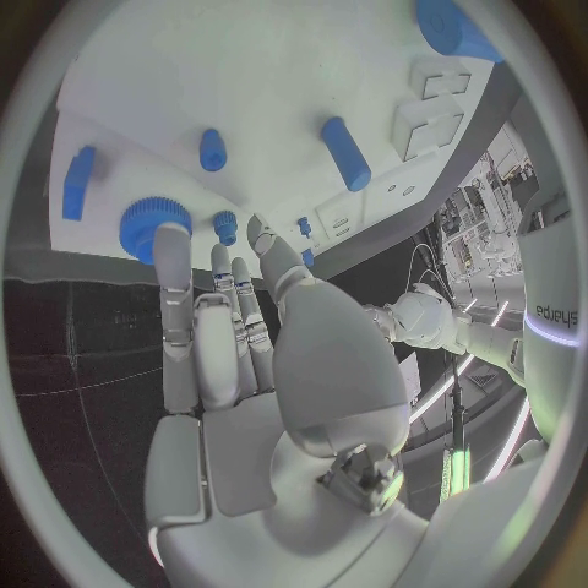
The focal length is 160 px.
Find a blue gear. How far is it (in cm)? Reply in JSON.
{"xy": [156, 223], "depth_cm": 9.2}
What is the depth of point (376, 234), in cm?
38.9
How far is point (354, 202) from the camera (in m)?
0.197
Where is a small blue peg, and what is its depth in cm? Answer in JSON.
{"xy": [224, 223], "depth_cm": 13.5}
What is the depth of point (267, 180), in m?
0.111
